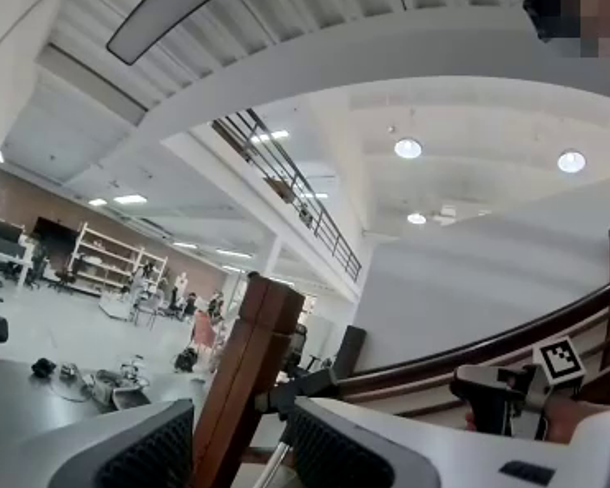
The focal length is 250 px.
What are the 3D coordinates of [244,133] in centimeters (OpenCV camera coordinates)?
(-81.9, -162.1, 343.3)

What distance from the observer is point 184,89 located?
1690 mm

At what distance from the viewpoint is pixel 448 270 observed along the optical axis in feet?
6.474

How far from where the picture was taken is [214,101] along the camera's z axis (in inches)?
63.87

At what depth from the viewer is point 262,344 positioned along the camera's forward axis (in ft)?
2.358

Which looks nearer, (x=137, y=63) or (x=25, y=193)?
(x=137, y=63)

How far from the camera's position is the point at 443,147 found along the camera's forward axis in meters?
4.729

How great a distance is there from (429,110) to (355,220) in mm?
3459

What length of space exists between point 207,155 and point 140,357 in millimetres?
3174

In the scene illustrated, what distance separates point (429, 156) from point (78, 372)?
645.8cm

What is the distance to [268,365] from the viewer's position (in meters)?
0.736

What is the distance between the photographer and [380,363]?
1865 millimetres

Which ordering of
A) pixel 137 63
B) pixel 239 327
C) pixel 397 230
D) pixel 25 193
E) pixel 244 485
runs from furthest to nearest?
1. pixel 397 230
2. pixel 25 193
3. pixel 137 63
4. pixel 244 485
5. pixel 239 327

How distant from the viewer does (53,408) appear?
0.861 metres

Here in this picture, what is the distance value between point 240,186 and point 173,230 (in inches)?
125.86

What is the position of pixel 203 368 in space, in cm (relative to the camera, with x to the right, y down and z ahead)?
(-166.1, 212.0, 359.6)

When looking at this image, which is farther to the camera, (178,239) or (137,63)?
(178,239)

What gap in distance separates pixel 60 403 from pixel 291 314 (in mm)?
1823

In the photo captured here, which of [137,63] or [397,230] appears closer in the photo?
[137,63]

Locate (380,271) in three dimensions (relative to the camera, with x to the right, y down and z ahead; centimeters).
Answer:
(67.8, 23.9, 224.2)

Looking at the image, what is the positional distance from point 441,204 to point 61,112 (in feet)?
23.884

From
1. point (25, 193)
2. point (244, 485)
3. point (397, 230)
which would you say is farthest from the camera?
point (397, 230)

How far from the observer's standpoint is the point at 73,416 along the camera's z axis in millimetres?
919
